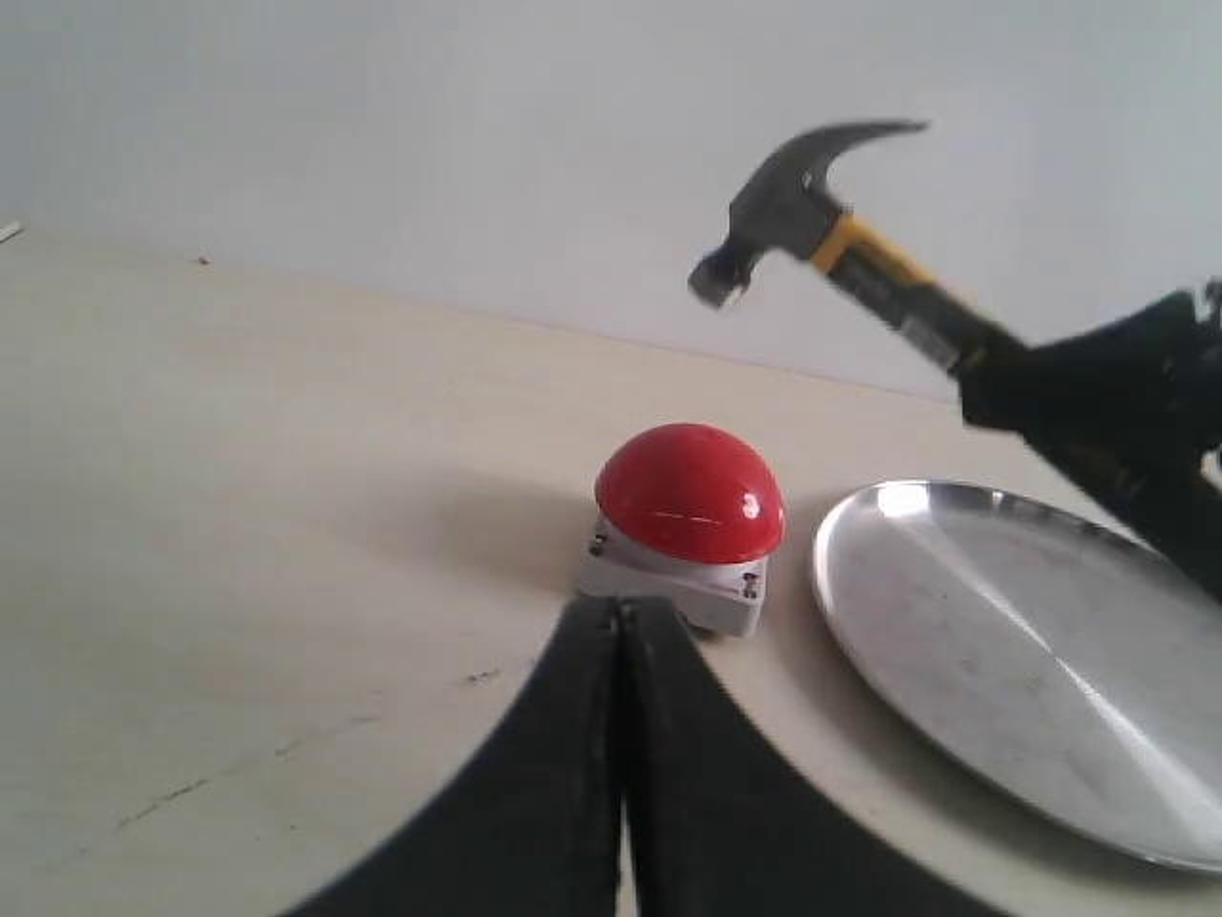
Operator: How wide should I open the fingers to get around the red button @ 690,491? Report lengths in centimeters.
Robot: That'd be about 7.5 cm.
